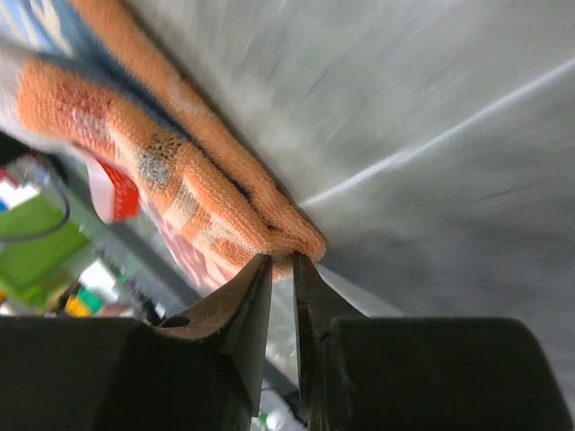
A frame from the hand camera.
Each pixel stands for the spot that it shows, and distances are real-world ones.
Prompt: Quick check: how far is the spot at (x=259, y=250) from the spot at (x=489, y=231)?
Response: 81 millimetres

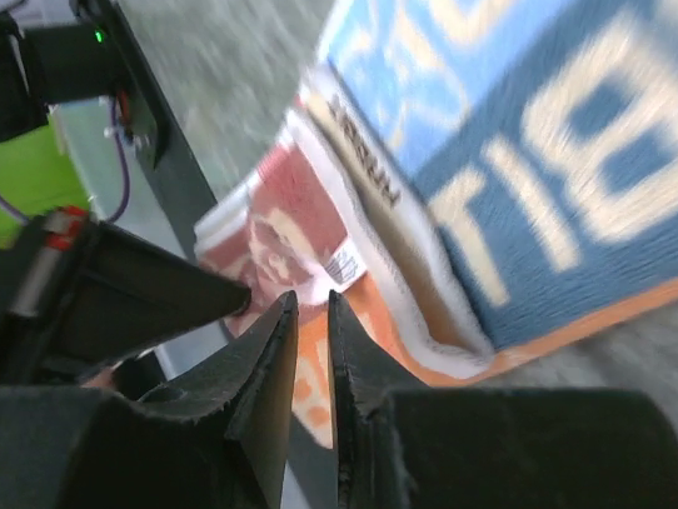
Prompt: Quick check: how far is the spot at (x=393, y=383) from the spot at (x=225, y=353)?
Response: 35 millimetres

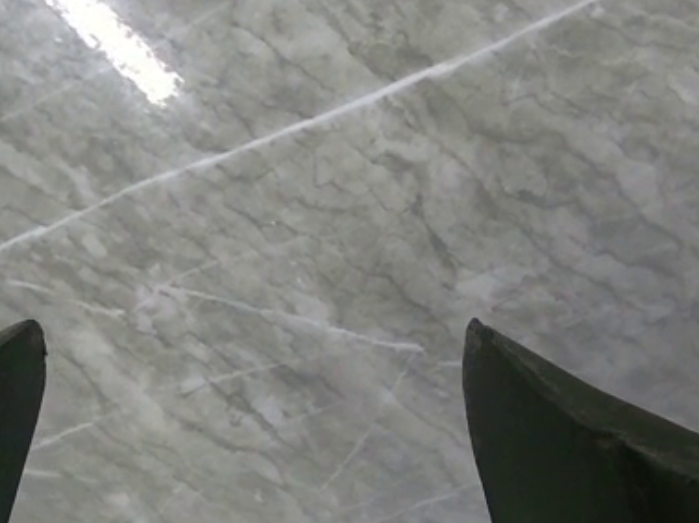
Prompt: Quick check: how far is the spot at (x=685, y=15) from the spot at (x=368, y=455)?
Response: 171 millimetres

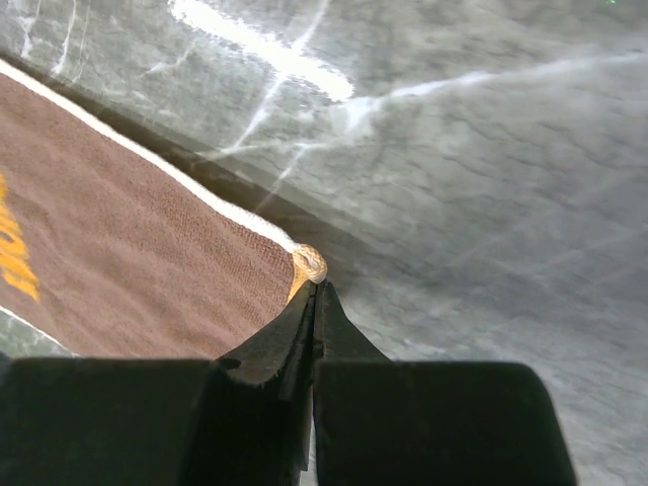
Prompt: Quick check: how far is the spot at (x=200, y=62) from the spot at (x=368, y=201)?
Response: 75 millimetres

